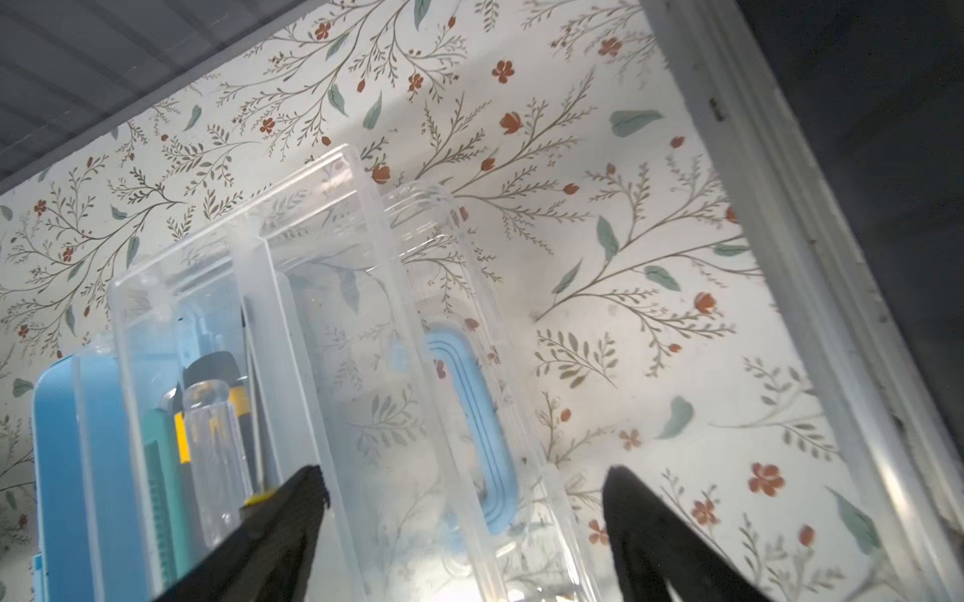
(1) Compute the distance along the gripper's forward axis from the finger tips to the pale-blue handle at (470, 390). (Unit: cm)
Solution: Looks like 11.7cm.
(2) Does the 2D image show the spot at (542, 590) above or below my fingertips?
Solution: The spot at (542, 590) appears below the fingertips in the 2D image.
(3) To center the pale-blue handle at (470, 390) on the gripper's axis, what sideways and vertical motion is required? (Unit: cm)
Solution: The gripper should go 0.6cm to the right and 7.1cm down.
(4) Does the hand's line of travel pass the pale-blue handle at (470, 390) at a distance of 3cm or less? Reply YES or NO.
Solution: NO.
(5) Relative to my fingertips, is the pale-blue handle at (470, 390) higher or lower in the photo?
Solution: In the photo, the pale-blue handle at (470, 390) appears higher than the fingertips.
